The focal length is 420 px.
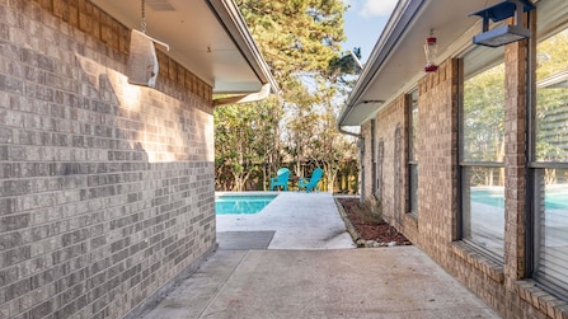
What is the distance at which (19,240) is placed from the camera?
2458 millimetres

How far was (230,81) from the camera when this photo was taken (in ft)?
22.7

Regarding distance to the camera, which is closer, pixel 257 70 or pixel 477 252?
pixel 477 252

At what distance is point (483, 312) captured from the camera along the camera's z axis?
3669mm

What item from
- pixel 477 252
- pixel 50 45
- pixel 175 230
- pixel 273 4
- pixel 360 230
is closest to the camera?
pixel 50 45

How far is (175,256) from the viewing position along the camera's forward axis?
5.07 m

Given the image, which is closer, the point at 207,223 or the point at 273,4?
the point at 207,223

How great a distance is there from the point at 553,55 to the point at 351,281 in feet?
10.2

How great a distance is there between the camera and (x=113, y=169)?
362cm

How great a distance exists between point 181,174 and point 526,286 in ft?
13.1

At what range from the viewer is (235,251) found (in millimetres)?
6824

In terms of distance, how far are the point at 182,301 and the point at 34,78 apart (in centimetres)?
264

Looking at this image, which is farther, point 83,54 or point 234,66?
point 234,66

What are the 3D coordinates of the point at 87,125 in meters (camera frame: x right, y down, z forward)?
(-1.47, -0.25, 3.23)

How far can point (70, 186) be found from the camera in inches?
117

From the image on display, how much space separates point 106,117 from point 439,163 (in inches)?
158

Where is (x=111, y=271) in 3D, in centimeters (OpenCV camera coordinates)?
(-142, 93, 351)

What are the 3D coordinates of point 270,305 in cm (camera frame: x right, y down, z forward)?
(-13, 145, 411)

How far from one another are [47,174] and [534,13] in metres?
3.73

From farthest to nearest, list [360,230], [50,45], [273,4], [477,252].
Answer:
[273,4]
[360,230]
[477,252]
[50,45]

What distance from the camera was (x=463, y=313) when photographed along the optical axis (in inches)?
145

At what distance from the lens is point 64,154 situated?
2.93 meters

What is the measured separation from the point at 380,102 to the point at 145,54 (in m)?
7.08
